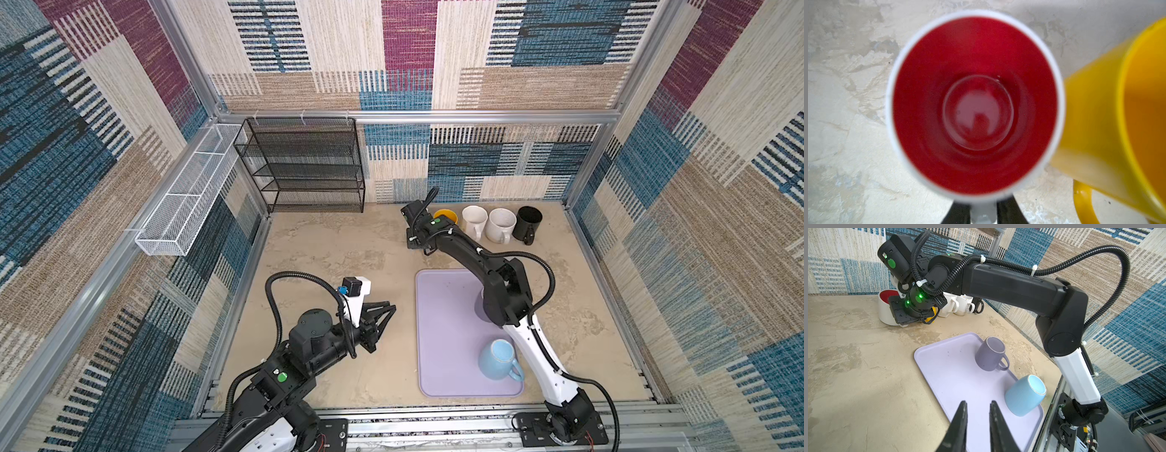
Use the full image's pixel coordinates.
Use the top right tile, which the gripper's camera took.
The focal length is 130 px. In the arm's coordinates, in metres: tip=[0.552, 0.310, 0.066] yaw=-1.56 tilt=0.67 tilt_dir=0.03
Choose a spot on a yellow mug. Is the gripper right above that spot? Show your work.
Yellow mug: pixel (1098, 126)
Going straight down, the gripper lands at: (984, 169)
Gap right in the image ~ 0.047 m
Gap up in the image ~ 0.033 m
Image right, in the arm's axes = (cos(yaw), sin(yaw)) = (cos(-1.56), sin(-1.56)) = (0.011, -1.000)
Image up, in the arm's axes = (-sin(yaw), cos(yaw)) = (1.000, 0.011)
Move = gap right * image right + gap up * image up = 0.047 * (0.011, -1.000) + 0.033 * (1.000, 0.011) = (0.034, -0.047) m
Goal = tip + move = (0.552, 0.310) + (0.034, -0.047) = (0.586, 0.263) m
Distance to move = sqrt(0.034**2 + (-0.047)**2) = 0.058 m
Lined up (within 0.02 m)? 0.058 >= 0.02, so no
